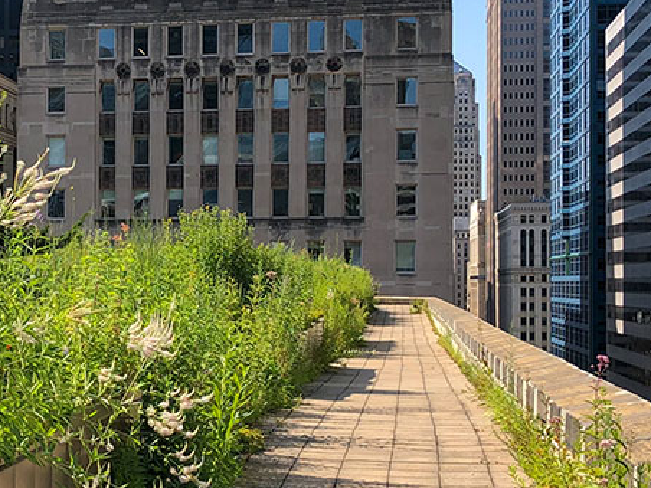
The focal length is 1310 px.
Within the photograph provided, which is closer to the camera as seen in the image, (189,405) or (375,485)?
(189,405)

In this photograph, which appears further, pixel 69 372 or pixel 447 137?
pixel 447 137

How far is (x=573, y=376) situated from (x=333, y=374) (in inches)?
319

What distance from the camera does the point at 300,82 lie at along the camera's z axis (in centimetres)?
6461

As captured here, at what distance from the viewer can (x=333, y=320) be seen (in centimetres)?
2119

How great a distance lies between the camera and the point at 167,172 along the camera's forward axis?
6554 centimetres

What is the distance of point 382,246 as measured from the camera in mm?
62977

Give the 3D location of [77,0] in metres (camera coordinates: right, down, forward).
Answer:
(-12.65, -12.49, 65.64)

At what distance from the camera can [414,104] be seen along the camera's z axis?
6380 cm

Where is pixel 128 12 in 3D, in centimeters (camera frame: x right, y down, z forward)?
(-990, -1177, 6531)

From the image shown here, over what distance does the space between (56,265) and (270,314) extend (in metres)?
7.39

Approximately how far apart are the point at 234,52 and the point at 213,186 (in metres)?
6.76

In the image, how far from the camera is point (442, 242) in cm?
6208

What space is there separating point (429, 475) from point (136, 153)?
57.3 meters

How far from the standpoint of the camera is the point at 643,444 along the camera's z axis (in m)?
6.18

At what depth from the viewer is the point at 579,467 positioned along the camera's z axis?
6.43 m

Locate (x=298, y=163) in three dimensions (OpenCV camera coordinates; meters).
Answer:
(-1.33, -3.97, 64.56)

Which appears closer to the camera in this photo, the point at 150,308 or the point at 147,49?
the point at 150,308

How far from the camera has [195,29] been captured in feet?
213

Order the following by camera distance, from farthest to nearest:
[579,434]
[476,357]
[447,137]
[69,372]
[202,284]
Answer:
[447,137] > [476,357] > [202,284] > [579,434] > [69,372]

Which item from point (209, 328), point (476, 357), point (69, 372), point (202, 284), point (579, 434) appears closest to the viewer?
point (69, 372)

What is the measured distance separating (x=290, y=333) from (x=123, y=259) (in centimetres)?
561

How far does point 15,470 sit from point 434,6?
196 ft
